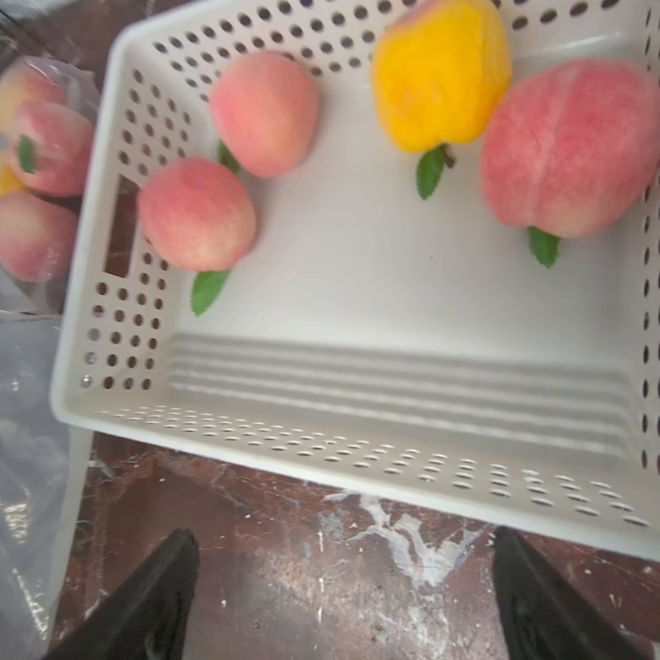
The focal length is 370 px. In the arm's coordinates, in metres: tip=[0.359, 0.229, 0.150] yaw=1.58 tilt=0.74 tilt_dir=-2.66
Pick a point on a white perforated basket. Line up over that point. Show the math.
White perforated basket: at (391, 363)
Where the gripper would land: (398, 495)
Error right in the image ≈ -0.023 m
Error up in the image ≈ 0.058 m
Image right, in the arm's axes = (cos(yaw), sin(yaw)) = (cos(1.58), sin(1.58)) = (-0.009, 1.000)
Image up, in the arm's axes = (-sin(yaw), cos(yaw)) = (-1.000, -0.009)
Move = error right · image right + error up · image up = -0.023 · (-0.009, 1.000) + 0.058 · (-1.000, -0.009) = (-0.058, -0.024) m
New position = tip + move = (0.359, 0.229) + (-0.058, -0.024) = (0.301, 0.205) m
Length of the move = √((-0.058)² + (-0.024)²) = 0.063 m
Lined up before moving (within 0.02 m)? 0.063 ≥ 0.02, so no
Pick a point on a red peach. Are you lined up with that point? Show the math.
Red peach: at (197, 218)
Where the gripper would land: (398, 495)
Error right in the image ≈ -0.132 m
Error up in the image ≈ 0.141 m
Image right, in the arm's axes = (cos(yaw), sin(yaw)) = (cos(1.58), sin(1.58)) = (-0.009, 1.000)
Image up, in the arm's axes = (-sin(yaw), cos(yaw)) = (-1.000, -0.009)
Move = error right · image right + error up · image up = -0.132 · (-0.009, 1.000) + 0.141 · (-1.000, -0.009) = (-0.140, -0.133) m
New position = tip + move = (0.359, 0.229) + (-0.140, -0.133) = (0.219, 0.096) m
Length of the move = √((-0.140)² + (-0.133)²) = 0.193 m
Lined up (within 0.02 m)? 0.193 ≥ 0.02, so no
